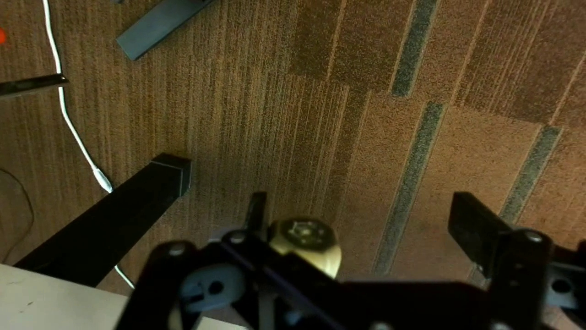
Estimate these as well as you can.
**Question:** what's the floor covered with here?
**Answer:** Brown patterned carpet with grey stripes

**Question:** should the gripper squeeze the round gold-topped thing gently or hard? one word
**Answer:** Gently

**Question:** What's the depth to the spot at (179, 38)? [m]
**Answer:** 0.965 m

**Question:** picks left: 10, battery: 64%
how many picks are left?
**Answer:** There are 10 picks left.

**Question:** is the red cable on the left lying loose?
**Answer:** It's loose, but white, not red

